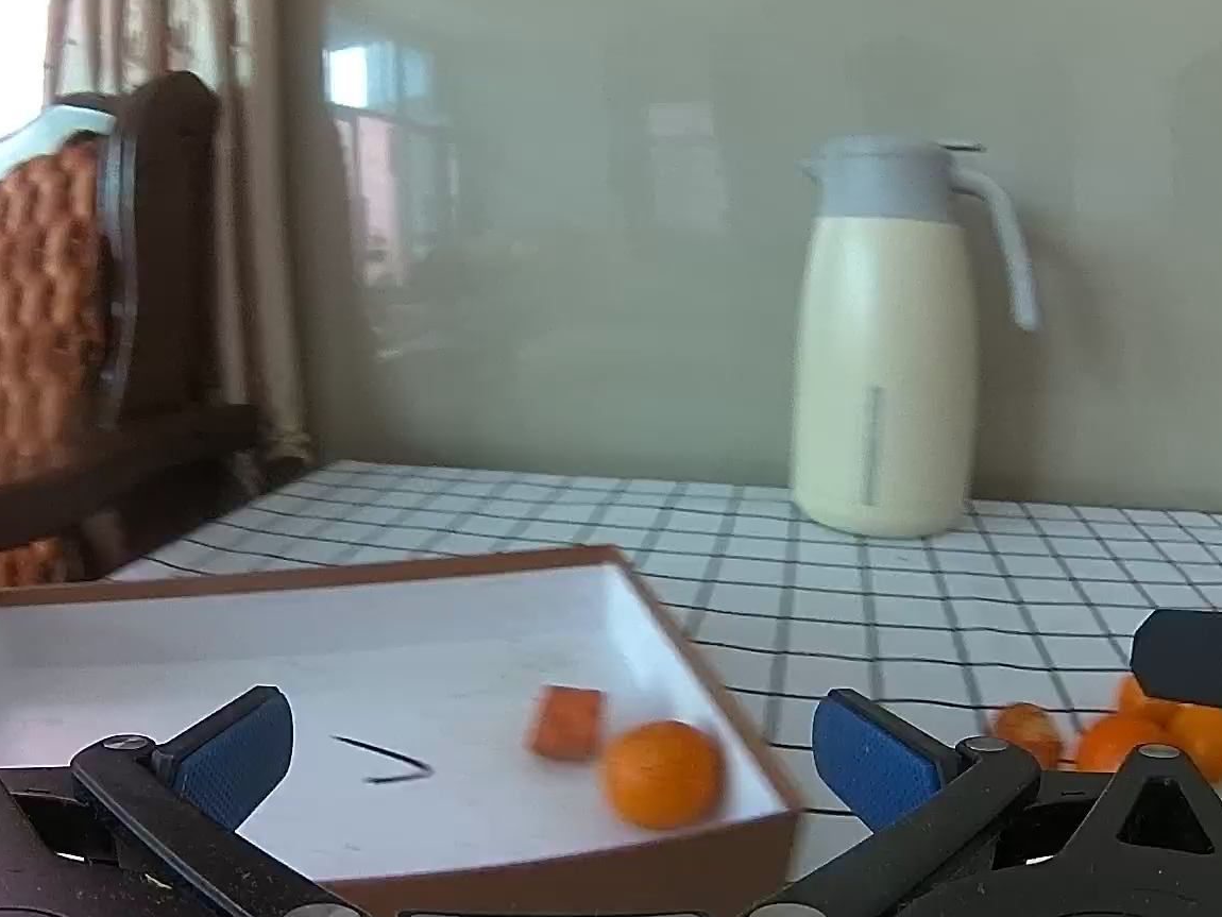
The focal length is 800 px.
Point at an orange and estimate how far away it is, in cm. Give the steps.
Pixel: (659, 769)
Edges: (604, 775), (722, 775)
Apparent span = 722 - 604 = 118 px
Real span ≈ 3.9 cm
Depth = focal length · real span / apparent span = 800 · 3.9 / 118 = 26.4 cm
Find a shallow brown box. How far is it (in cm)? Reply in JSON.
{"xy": [428, 663], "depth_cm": 36.7}
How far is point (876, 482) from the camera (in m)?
0.498
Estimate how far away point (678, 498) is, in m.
0.611
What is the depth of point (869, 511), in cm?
50.5
